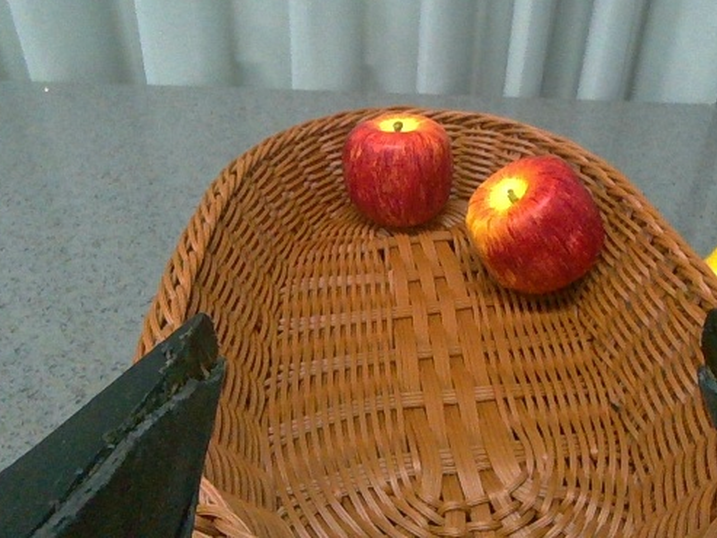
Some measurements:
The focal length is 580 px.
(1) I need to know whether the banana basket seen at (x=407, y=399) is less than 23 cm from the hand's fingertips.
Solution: Yes
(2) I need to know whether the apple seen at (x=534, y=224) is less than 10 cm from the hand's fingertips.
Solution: No
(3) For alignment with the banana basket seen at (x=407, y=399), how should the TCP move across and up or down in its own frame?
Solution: Left: 0.4 cm; down: 13.8 cm
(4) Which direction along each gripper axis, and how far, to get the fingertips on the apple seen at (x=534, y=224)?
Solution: Right: 5.8 cm; down: 8.3 cm; forward: 16.0 cm
